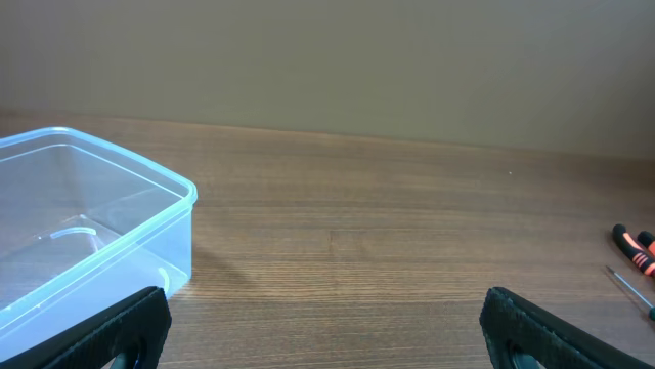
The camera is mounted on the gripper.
depth of point (x=526, y=258)
Report lengths in inches. A rough figure will do.
16 inches
Guess how far point (x=448, y=55) is from the lens. Report lengths in inches. A rough figure will do.
23 inches
From the camera's point of view, how much farther is point (x=174, y=38) than point (x=404, y=288)? Report lengths in inches. A rough figure will do.
7 inches
